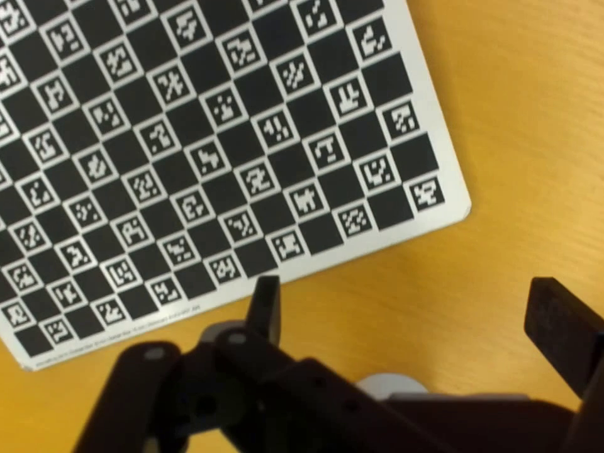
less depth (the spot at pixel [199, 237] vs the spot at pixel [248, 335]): spot at pixel [248, 335]
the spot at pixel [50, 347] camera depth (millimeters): 303
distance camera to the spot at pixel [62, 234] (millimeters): 274
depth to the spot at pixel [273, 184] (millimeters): 247
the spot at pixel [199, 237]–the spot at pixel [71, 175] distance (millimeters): 77
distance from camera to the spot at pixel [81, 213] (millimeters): 267
